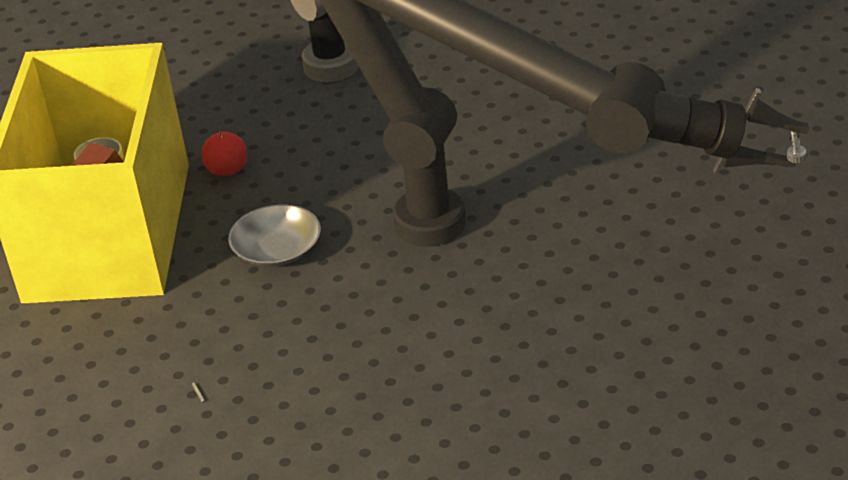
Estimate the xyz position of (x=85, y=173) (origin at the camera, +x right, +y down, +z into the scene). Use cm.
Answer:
(-44.1, -8.7, 210.8)

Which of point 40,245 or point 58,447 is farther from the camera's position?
point 40,245

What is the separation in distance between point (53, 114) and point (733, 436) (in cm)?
110.9

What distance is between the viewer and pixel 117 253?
219.3 centimetres

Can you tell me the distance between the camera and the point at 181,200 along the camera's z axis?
2401 mm

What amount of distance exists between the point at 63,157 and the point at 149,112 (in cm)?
28.7

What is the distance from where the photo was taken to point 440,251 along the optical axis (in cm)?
226.3

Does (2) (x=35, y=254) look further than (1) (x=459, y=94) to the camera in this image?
No

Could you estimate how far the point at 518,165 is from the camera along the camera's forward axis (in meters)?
2.40

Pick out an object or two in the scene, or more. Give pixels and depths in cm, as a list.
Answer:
- bolt (796,150): 199.8 cm

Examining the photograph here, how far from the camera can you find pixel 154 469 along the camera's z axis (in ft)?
6.51

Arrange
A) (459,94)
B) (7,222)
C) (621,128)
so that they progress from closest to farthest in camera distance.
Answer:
(621,128) → (7,222) → (459,94)

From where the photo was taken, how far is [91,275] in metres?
2.22

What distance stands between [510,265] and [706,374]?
33.3 cm

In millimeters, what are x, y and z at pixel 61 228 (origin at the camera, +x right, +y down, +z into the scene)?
(-485, -15, 2166)

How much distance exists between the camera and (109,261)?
220.3 cm

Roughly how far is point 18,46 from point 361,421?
112.9cm

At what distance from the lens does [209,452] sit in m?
2.00
